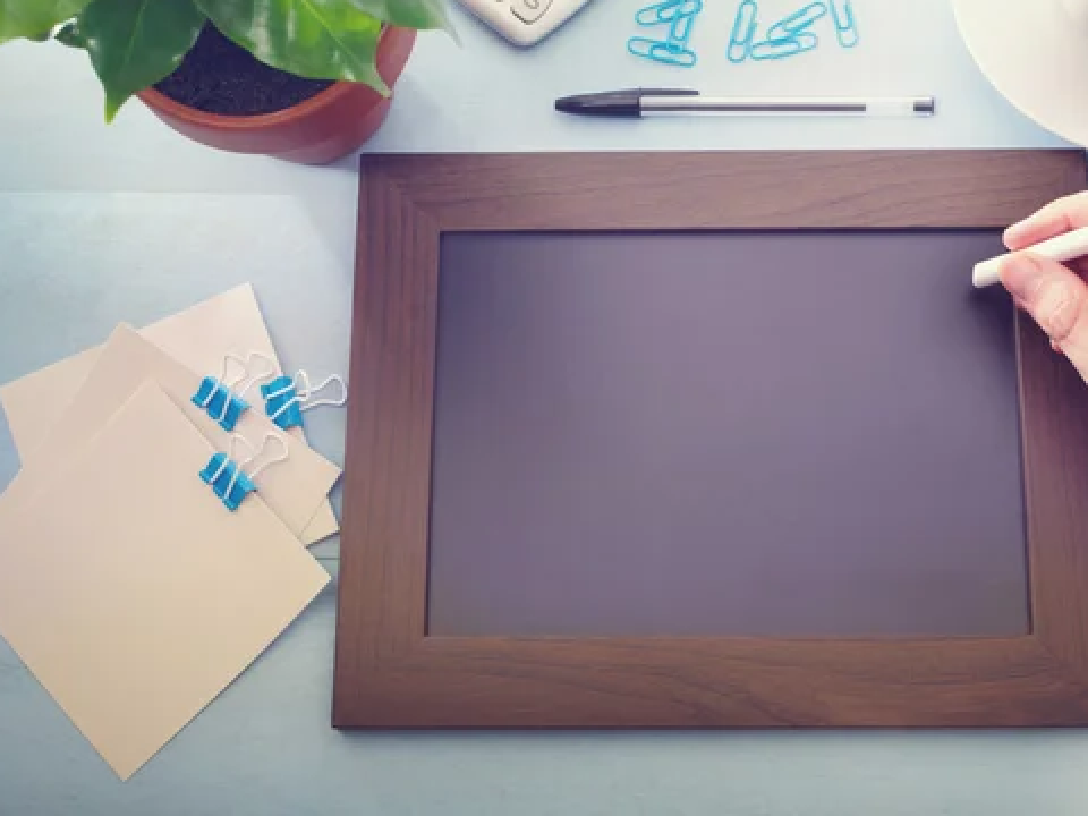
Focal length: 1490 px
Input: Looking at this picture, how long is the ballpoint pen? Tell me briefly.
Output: About 152 mm.
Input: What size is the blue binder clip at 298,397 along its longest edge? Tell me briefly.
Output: Around 32 mm, longest side.
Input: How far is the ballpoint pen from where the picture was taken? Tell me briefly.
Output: I'd estimate 605 mm.
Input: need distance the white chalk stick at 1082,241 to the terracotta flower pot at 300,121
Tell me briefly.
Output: Roughly 283 mm in a straight line.
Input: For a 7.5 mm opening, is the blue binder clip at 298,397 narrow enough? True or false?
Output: false
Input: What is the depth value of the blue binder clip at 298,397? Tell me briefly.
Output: The depth is 587 mm.
